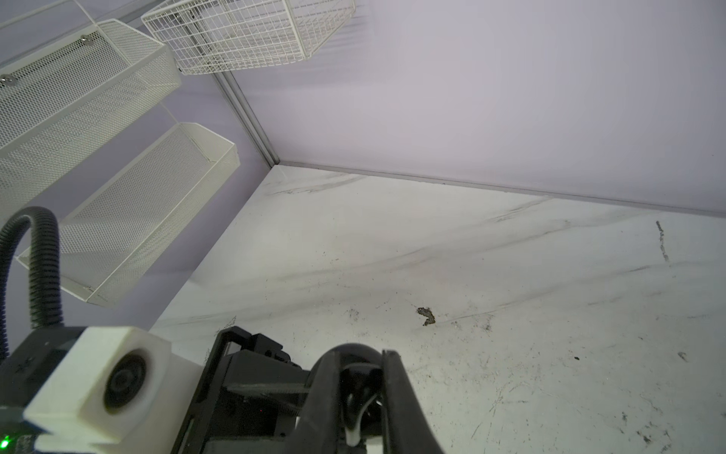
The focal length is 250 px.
Q: Roughly how far is pixel (447, 232) from pixel (272, 396) in the actual scene? Answer in a sentence.
A: It's about 418 mm.
Q: Pixel (359, 367) from pixel (611, 70), distance? Tell me briefly.
A: 473 mm
Q: Is distance camera to pixel (272, 396) smaller than 200 mm? Write 1 for yes and 0 for no.
A: 1
Q: I need the actual distance from pixel (608, 324) to pixel (596, 307), not the on-screen one. Tell me briefly.
A: Approximately 23 mm.
Q: Say the depth of pixel (359, 367). Answer in a sentence.
A: Its depth is about 94 mm.
